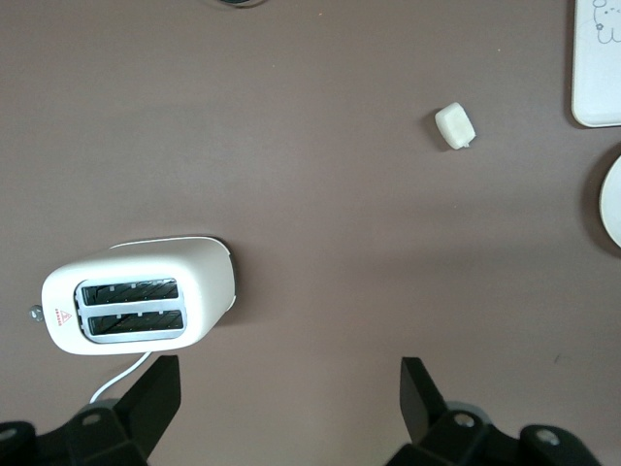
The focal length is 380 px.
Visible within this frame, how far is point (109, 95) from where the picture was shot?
1.985 ft

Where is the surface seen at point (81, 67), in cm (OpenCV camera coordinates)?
(-37.5, -27.4, 60.1)

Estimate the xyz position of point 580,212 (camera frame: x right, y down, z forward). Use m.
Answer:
(0.428, -0.040, 0.598)

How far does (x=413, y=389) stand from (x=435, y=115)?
543 millimetres

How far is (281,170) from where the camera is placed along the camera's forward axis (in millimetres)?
609

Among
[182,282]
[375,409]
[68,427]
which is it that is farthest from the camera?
[375,409]

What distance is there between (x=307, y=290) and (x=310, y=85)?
331 mm

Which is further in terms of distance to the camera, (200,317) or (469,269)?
(469,269)

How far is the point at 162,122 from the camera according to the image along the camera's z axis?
607 millimetres

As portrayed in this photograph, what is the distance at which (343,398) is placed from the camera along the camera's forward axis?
655 millimetres

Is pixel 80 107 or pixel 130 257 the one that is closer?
pixel 130 257

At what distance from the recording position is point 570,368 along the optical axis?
24.86 inches

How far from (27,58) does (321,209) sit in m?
0.533

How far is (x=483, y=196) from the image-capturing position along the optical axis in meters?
0.601

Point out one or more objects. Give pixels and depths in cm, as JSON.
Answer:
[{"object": "toaster", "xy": [136, 307], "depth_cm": 50.3}, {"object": "bun", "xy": [456, 124], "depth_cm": 54.9}]

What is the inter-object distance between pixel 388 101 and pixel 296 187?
199 mm

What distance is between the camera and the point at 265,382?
0.658 meters

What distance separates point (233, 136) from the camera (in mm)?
605
